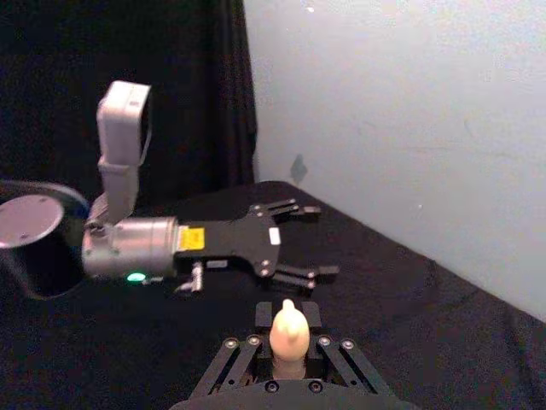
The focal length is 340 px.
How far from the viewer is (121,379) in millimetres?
334

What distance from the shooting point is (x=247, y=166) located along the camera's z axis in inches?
37.66

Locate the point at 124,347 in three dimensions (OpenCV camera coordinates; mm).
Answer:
(-164, 159, 373)

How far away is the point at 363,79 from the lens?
0.546m

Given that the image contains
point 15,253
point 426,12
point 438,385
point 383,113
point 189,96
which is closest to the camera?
point 15,253

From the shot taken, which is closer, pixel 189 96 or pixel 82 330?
pixel 82 330

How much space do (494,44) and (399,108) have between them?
0.146 meters

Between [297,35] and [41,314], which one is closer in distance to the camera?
[41,314]

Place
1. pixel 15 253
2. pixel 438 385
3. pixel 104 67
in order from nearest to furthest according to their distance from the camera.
pixel 15 253 → pixel 438 385 → pixel 104 67

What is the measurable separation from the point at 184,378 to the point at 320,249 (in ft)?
0.961

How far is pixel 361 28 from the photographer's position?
52.7 cm

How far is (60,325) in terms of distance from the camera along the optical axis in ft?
1.322

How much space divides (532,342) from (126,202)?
0.431m

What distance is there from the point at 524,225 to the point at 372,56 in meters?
0.318

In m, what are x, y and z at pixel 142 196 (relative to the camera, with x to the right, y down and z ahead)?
(-0.335, -0.024, 0.877)

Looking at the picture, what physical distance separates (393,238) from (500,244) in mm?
172

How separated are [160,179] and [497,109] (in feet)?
2.455

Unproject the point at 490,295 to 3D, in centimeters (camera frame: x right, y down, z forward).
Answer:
(28.1, 11.6, 42.5)

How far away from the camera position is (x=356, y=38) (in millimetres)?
540

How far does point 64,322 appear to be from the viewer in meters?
0.409

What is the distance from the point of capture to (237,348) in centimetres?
12.9

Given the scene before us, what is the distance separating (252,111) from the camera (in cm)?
89.6

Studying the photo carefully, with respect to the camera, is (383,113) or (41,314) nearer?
(41,314)
